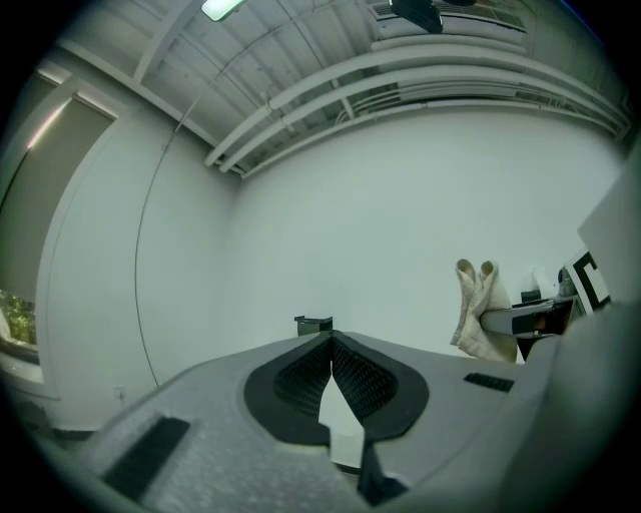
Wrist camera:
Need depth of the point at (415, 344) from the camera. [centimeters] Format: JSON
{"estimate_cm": 56.9}
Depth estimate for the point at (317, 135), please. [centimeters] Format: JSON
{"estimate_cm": 108.4}
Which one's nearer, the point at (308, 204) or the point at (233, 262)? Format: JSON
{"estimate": "point at (308, 204)"}
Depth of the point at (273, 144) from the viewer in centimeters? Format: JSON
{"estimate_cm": 150.2}
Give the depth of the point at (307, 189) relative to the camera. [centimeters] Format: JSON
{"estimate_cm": 106.7}
